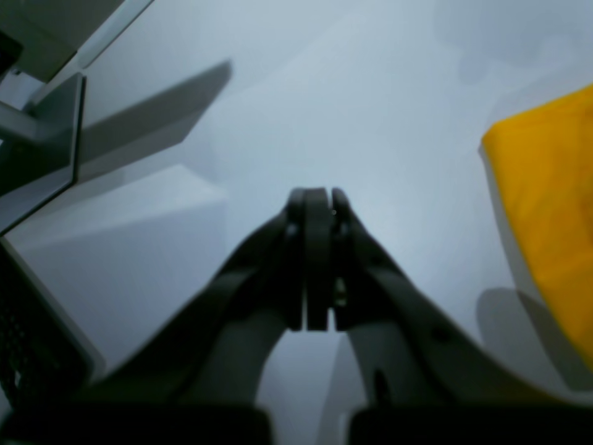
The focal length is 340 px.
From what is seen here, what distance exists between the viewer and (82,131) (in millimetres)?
561

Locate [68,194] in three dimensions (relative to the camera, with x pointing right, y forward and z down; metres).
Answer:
(-0.350, 0.534, -0.043)

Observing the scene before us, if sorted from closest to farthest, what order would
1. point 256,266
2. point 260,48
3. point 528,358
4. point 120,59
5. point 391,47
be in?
point 256,266
point 528,358
point 391,47
point 260,48
point 120,59

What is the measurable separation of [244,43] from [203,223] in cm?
22.0

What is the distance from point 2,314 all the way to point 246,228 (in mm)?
433

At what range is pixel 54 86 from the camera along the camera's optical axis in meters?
0.656

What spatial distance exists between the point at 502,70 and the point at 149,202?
38.5 centimetres

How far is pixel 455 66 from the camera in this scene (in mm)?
249

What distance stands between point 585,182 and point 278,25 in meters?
0.333

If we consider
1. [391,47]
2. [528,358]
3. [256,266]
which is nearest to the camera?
[256,266]

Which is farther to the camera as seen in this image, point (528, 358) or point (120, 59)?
point (120, 59)

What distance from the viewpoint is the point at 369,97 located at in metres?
0.288

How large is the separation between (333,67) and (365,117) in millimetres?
69

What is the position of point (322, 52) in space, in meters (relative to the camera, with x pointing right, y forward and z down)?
(0.026, 0.330, -0.167)

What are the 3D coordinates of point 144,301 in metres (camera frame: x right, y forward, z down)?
(-0.167, 0.380, 0.088)

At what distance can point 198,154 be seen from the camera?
396 mm

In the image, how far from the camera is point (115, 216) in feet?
1.480

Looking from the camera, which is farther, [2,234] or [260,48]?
[2,234]

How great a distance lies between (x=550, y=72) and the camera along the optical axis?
21.0 centimetres

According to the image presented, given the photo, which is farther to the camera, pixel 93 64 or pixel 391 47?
pixel 93 64

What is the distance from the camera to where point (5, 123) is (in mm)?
587

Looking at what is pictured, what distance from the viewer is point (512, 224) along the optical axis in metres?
0.195

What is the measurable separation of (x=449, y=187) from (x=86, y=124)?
569 millimetres
